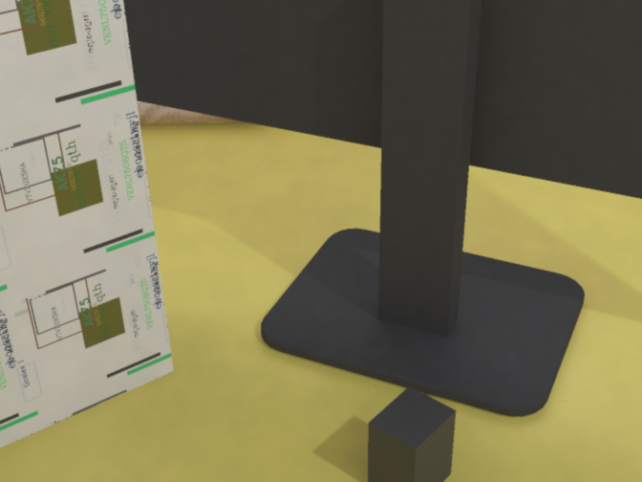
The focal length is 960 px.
Question: How far does the camera sit from the block located at x=411, y=440?
Answer: Estimated at 0.562 m.

Question: How far does the camera sit from the spot at x=501, y=358?
Answer: Estimated at 0.690 m.

Question: How far does the camera sit from the spot at x=2, y=341?
Answer: Estimated at 0.602 m.

Question: How far does the camera sit from the monitor located at x=448, y=113?
Answer: Estimated at 0.613 m.

Question: How far does the camera sit from the spot at x=168, y=293?
Answer: Estimated at 0.780 m.

Question: How far does the camera sit from the spot at x=457, y=69?
Answer: Estimated at 0.595 m.

